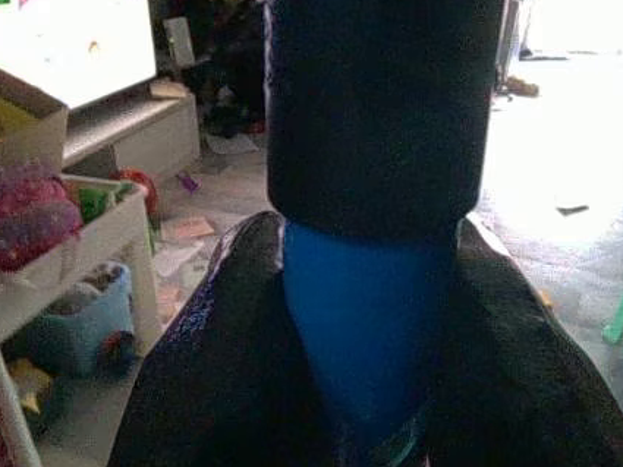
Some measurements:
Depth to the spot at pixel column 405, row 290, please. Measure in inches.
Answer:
2.4 in.
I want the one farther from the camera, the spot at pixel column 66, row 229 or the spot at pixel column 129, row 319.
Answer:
The spot at pixel column 129, row 319.
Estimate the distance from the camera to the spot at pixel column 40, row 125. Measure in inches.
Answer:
43.7 in.
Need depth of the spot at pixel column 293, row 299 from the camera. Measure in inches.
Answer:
2.6 in.
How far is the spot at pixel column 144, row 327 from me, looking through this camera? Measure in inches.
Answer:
52.1 in.
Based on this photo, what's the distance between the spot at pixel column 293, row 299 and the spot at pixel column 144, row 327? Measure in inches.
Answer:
52.2 in.
